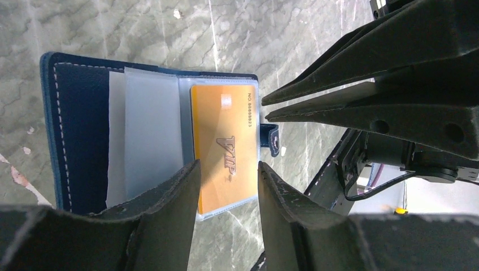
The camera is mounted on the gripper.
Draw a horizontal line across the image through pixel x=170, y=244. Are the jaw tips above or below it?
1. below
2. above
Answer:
2. above
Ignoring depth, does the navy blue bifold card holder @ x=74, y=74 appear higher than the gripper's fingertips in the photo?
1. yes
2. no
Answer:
1. yes
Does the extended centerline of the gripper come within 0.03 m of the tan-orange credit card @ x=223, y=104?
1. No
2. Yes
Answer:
2. Yes
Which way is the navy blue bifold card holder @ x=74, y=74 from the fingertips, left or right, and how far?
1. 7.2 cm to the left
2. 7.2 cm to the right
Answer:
1. 7.2 cm to the left
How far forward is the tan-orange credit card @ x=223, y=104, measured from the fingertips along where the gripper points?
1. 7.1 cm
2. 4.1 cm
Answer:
2. 4.1 cm
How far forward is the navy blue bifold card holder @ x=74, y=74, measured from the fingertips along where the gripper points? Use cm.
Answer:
1.3 cm
